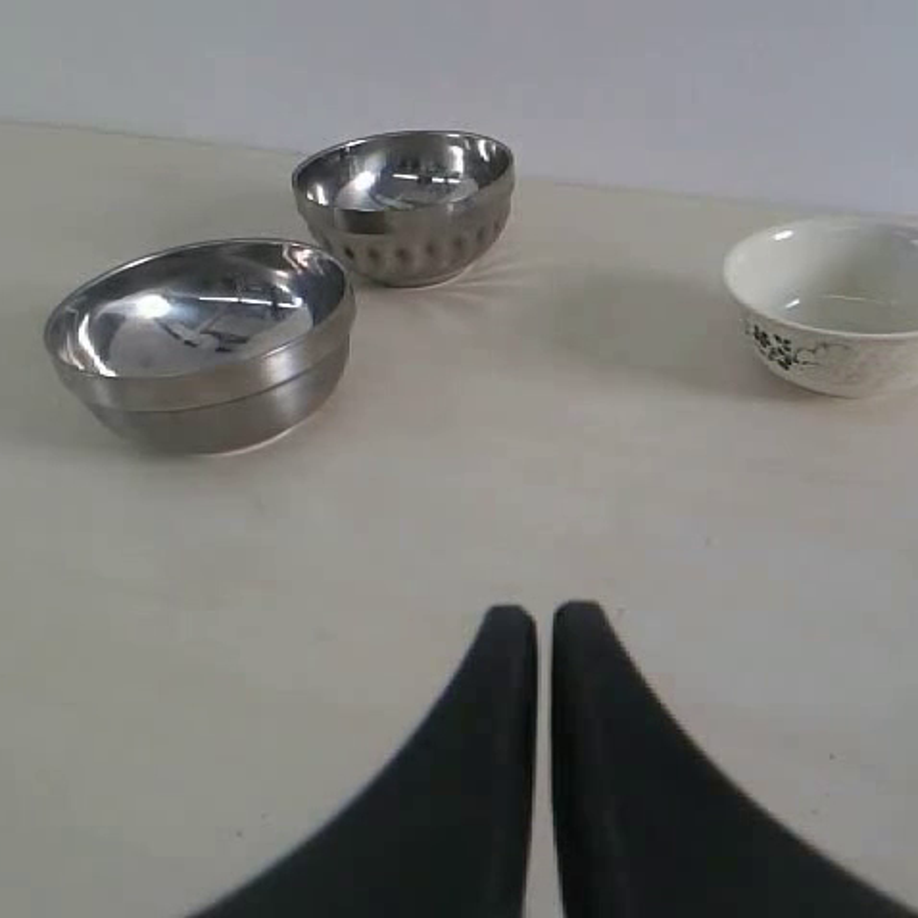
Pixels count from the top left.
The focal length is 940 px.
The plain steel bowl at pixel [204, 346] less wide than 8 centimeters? no
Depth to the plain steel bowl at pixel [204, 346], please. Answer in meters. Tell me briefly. The depth of the plain steel bowl at pixel [204, 346] is 0.480 meters.
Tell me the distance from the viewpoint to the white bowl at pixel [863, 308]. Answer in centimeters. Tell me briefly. The z-distance from the camera to the white bowl at pixel [863, 308] is 51.3 centimeters.
